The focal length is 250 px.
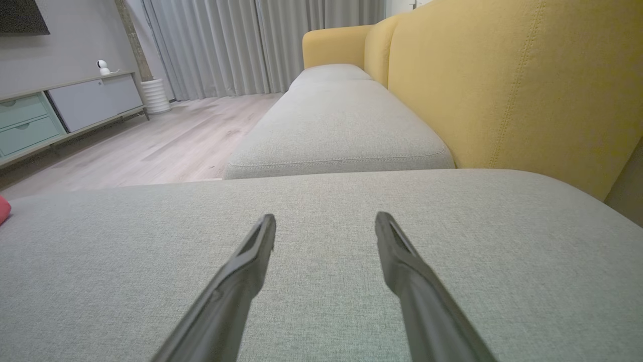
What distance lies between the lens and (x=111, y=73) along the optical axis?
2.331 meters

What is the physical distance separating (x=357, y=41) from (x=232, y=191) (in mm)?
2516

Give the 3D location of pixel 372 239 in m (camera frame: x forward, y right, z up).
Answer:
(0.251, 0.051, -0.039)

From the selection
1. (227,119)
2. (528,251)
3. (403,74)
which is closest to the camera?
(528,251)

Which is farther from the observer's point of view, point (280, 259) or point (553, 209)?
point (553, 209)

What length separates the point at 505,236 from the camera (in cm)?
24.7

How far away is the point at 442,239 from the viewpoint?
0.246m

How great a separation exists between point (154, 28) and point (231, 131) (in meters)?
2.440

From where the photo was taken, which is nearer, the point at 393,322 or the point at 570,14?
the point at 393,322

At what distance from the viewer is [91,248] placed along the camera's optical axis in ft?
0.898

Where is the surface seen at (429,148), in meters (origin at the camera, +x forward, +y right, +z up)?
(0.561, 0.245, 0.120)

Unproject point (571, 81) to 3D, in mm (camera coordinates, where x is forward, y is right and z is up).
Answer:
(382, 406, 196)

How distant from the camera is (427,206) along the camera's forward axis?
299 millimetres

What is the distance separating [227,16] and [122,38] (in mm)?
1218

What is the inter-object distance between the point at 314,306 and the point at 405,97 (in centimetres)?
105.1

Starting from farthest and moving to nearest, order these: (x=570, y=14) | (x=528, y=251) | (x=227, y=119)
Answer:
1. (x=227, y=119)
2. (x=570, y=14)
3. (x=528, y=251)

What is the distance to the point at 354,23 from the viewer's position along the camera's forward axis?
3034 millimetres

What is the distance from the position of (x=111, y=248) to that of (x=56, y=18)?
3131 mm

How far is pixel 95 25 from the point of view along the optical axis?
2.332m

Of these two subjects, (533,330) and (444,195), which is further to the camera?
(444,195)

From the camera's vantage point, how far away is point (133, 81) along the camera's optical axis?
96.31 inches

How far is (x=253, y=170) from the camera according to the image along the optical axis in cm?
56.7

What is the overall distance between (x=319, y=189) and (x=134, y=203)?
27.8cm
